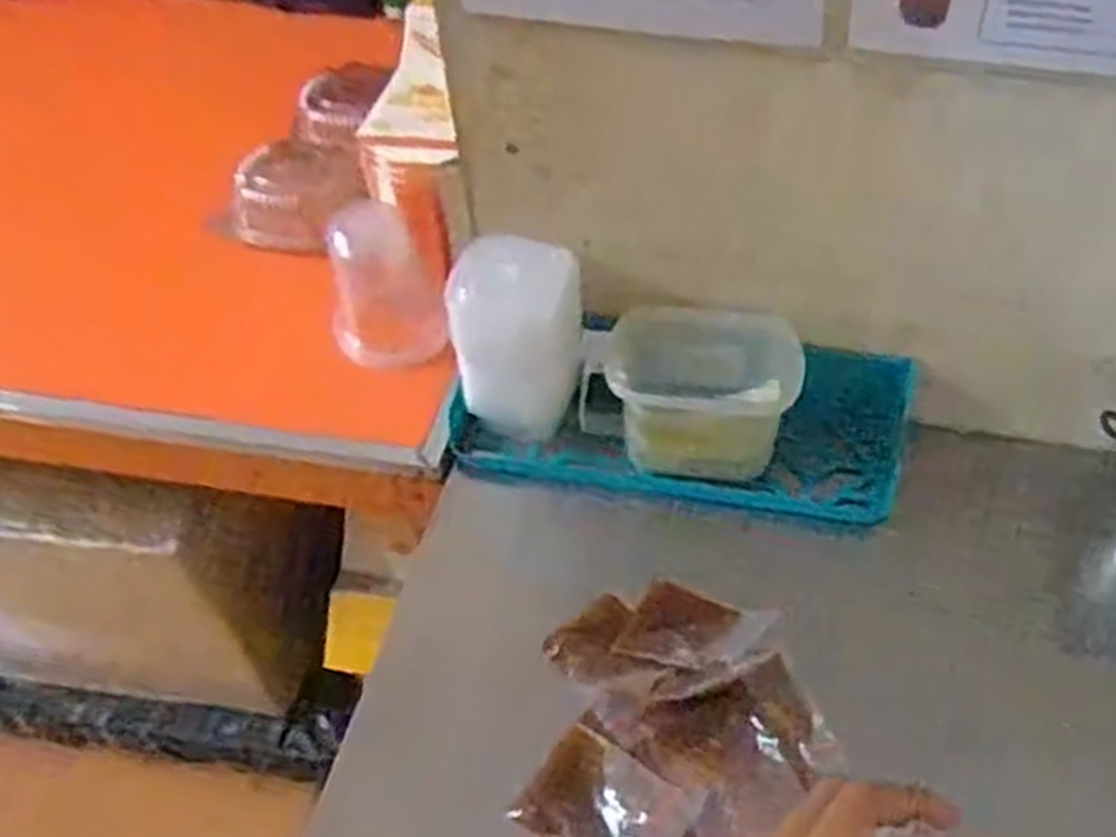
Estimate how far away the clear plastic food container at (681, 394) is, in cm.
78.3
